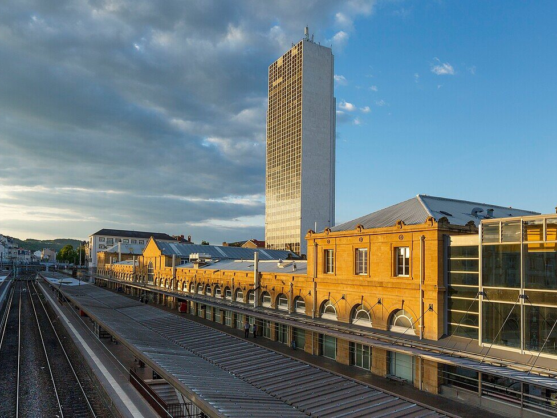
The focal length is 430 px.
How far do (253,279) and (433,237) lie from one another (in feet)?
75.6

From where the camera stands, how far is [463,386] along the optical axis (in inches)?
919

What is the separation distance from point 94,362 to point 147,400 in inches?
449

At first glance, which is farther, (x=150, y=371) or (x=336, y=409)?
(x=150, y=371)

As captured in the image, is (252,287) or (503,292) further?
(252,287)

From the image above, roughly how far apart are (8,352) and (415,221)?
38185 mm

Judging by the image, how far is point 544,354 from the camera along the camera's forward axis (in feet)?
67.5

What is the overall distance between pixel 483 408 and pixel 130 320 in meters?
35.7

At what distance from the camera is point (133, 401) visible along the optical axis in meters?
25.4

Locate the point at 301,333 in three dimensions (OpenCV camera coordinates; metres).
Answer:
(1.97, 10.54, 36.47)

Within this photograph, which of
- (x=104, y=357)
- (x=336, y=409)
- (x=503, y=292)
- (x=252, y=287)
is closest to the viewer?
(x=336, y=409)

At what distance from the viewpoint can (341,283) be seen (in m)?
33.3

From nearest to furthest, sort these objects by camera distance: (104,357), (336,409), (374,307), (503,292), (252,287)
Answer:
(336,409)
(503,292)
(374,307)
(104,357)
(252,287)

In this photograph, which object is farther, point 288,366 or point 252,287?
point 252,287

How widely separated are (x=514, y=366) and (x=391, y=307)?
10.2m

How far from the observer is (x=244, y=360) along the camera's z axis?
2818 cm

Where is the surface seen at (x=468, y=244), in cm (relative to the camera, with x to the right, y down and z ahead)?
(1092, 208, 2495)

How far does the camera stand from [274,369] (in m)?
25.4

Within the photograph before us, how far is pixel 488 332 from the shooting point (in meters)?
23.3

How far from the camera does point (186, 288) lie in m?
62.8

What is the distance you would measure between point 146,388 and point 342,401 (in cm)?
1315

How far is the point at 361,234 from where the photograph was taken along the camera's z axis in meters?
31.7

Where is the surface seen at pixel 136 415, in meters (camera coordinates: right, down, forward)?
(-7.65, 11.13, 23.06)
